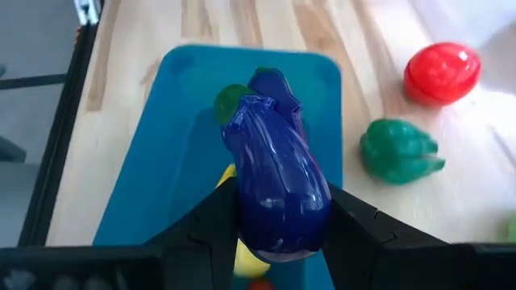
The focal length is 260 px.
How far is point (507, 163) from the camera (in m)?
0.214
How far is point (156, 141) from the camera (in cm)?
18.3
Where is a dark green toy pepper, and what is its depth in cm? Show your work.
Pixel: (398, 148)
Edges: (387, 119), (411, 180)
Apparent size = √((411 − 387)² + (180 − 119)²) = 66 px
Physical size ≈ 4.7 cm
Depth = focal length × physical size / apparent size = 260 × 4.7 / 66 = 18.5 cm
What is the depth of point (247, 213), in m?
0.083
